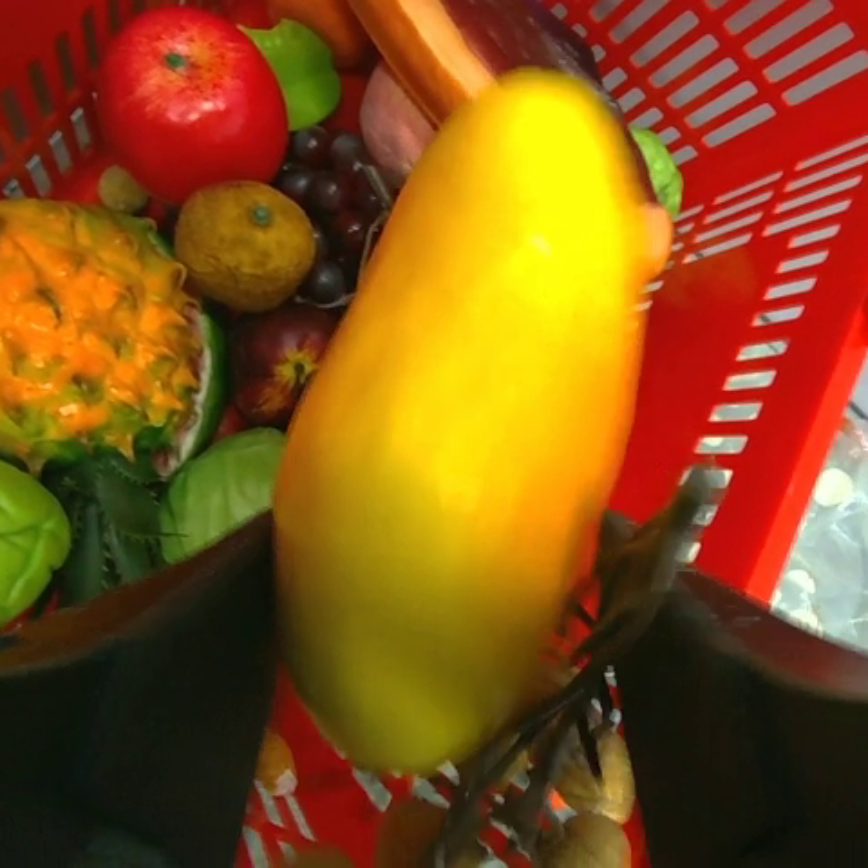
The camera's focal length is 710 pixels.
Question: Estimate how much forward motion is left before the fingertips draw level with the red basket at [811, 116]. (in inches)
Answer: 10.5 inches.

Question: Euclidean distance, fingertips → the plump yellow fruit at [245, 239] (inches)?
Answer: 7.1 inches.

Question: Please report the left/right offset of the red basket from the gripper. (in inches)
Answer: 6.6 inches to the right.

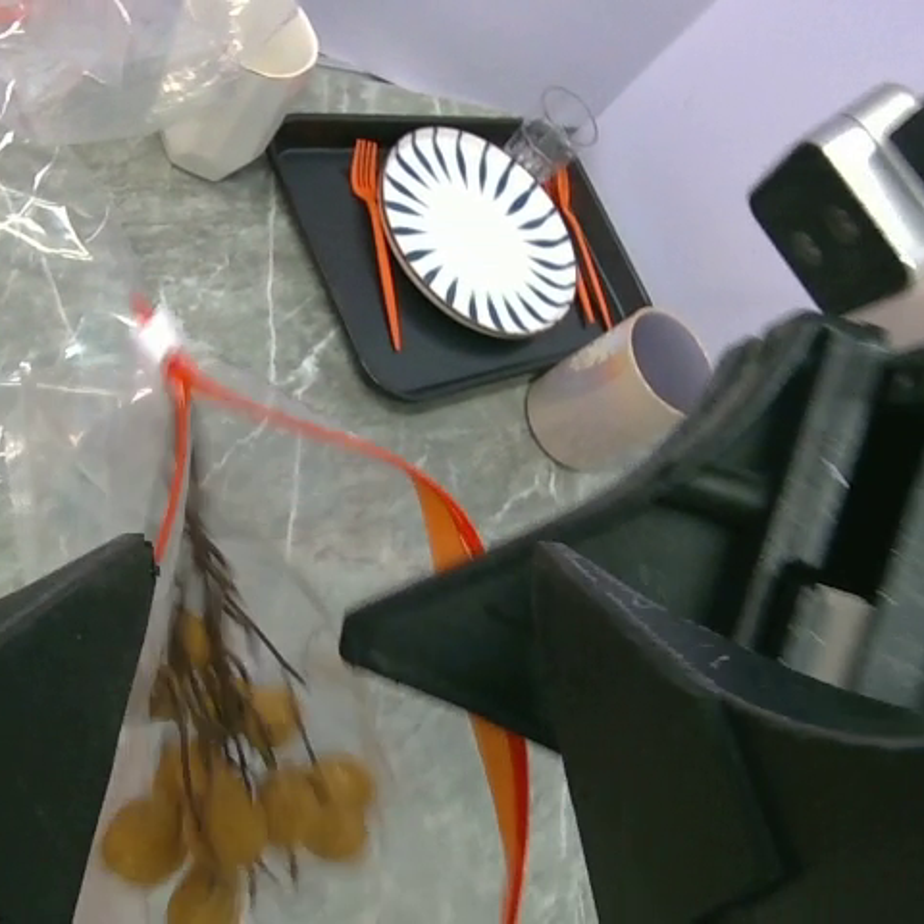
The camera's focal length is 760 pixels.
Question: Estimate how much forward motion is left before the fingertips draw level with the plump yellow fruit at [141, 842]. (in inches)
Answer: 0.4 inches.

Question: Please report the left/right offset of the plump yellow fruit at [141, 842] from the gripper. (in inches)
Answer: 4.3 inches to the left.

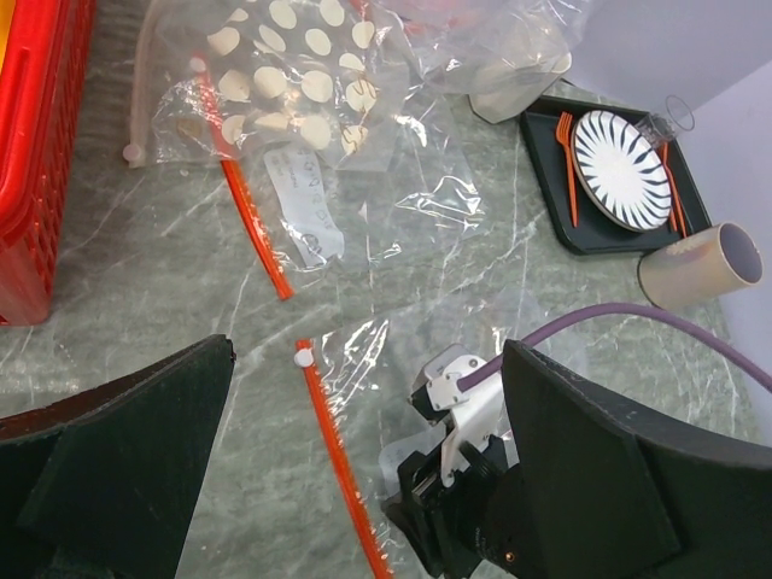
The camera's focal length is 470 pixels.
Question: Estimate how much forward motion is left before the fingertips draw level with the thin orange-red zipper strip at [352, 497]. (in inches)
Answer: 1.5 inches.

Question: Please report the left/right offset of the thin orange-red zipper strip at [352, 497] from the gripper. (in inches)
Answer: 0.8 inches to the left.

